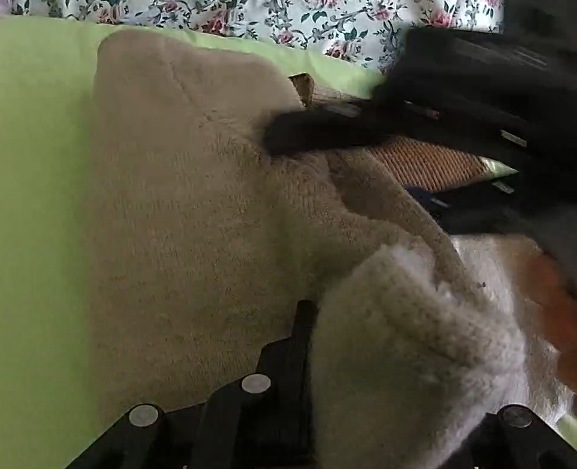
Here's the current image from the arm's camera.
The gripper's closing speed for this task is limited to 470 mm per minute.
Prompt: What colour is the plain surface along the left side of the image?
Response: Light green.

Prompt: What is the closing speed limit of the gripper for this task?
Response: 470 mm per minute.

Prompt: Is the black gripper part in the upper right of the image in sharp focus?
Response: It is not in sharp focus; it appears noticeably blurred.

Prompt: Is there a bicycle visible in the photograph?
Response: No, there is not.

Prompt: Would you say the beige knit garment located at (x=195, y=224) is behind the spot at pixel (x=249, y=5), depth-wise, from the camera's view?
Response: No

Prompt: Am I right that the spot at pixel (x=23, y=158) is closer to the camera than the spot at pixel (x=425, y=357), or not?
Response: No

Prompt: How far into the scene is the spot at pixel (x=49, y=57), counting from the camera?
Response: ~255 millimetres

Prompt: How far away from the viewer does the spot at pixel (x=472, y=80) sit?
Response: ~84 millimetres

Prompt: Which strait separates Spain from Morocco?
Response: The Strait of Gibraltar separates Spain from Morocco.

